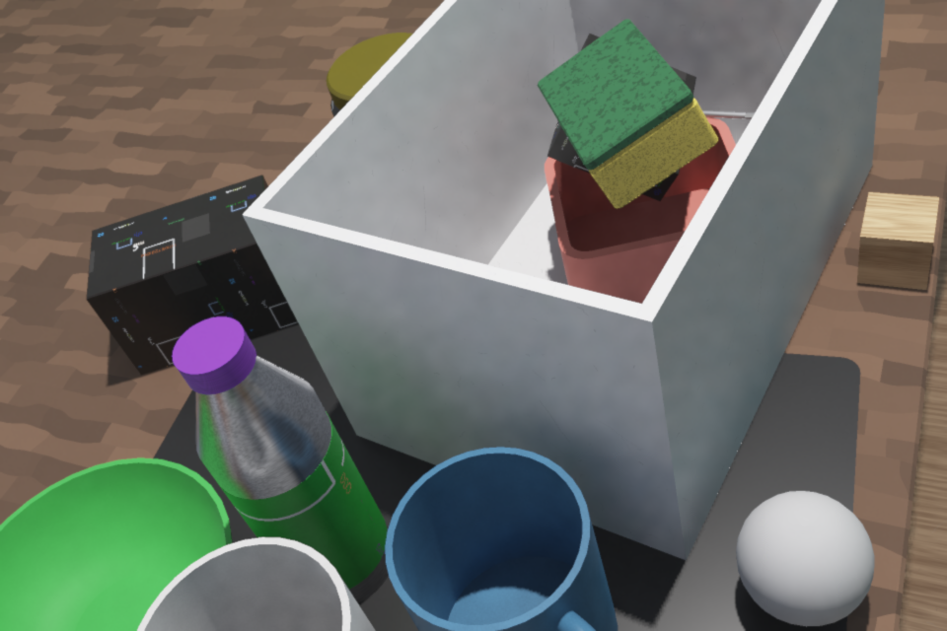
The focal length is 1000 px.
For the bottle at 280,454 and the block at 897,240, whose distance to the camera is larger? the block
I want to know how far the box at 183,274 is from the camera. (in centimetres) 60 cm
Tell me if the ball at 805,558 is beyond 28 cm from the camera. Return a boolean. true
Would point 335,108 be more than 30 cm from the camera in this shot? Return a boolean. true
